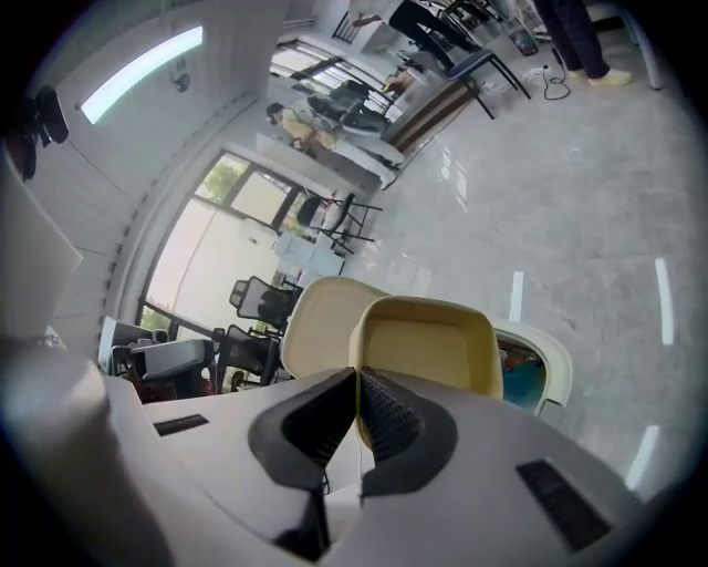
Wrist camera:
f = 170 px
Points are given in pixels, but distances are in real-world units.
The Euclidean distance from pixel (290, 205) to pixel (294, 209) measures 9.3 cm.
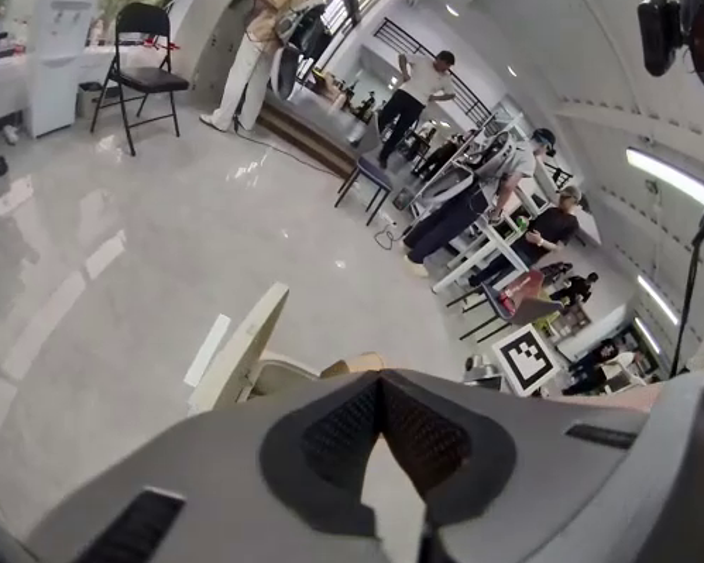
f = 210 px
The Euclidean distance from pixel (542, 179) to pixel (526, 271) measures 180.8 cm.
